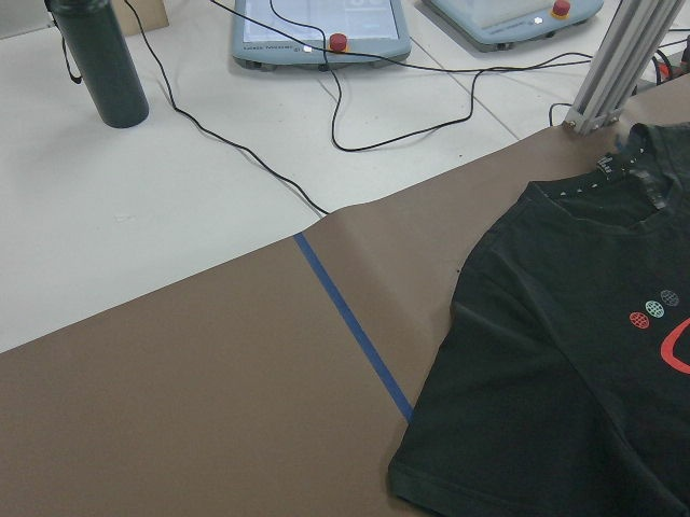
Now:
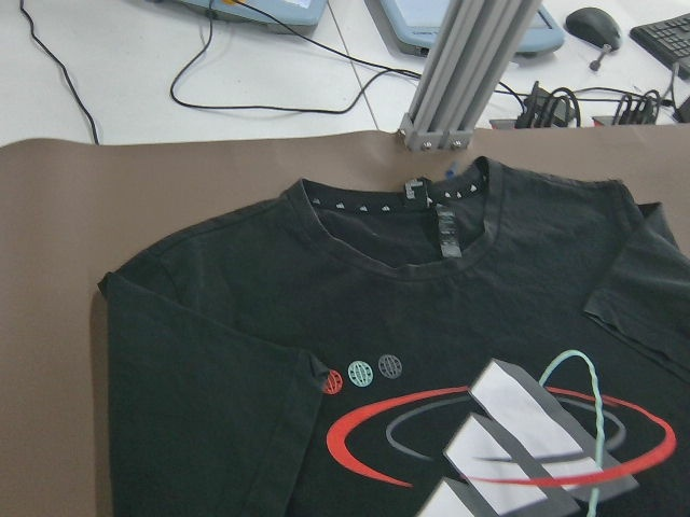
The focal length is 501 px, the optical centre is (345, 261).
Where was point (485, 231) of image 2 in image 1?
[674, 180]
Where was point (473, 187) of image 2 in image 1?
[642, 150]
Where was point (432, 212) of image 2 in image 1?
[630, 178]
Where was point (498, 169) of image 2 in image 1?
[655, 130]
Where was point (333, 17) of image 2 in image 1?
[413, 40]
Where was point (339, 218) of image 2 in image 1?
[569, 203]
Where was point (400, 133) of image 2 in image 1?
[567, 123]
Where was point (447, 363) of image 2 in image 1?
out of view
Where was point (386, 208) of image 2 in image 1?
[595, 185]
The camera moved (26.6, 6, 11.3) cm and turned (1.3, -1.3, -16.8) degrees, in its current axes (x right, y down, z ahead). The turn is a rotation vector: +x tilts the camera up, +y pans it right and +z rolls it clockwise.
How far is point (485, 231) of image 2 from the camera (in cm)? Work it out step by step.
Match in image 1: (674, 180)
Lens distortion: small
Corrected for the turn = (674, 180) rotated by (-1.3, 1.3, 16.8) degrees = (698, 292)
Parallax in x = 698 - 485 = 213 px
Pixels from centre = 698 - 345 = 353 px
Depth = (focal length · move right - pixels from centre · move ahead) / parallax = (501 · 26.6 - 353 · 11.3) / 213 = (13326.6 - 3988.9) / 213 = 9337.7 / 213 = 43.8 cm
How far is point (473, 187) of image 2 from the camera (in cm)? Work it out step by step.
Match in image 1: (642, 150)
Lens distortion: small
Corrected for the turn = (642, 150) rotated by (-1.3, 1.3, 16.8) degrees = (675, 253)
Parallax in x = 675 - 473 = 202 px
Pixels from centre = 675 - 345 = 330 px
Depth = (focal length · move right - pixels from centre · move ahead) / parallax = (501 · 26.6 - 330 · 11.3) / 202 = (13326.6 - 3729) / 202 = 9597.6 / 202 = 47.5 cm
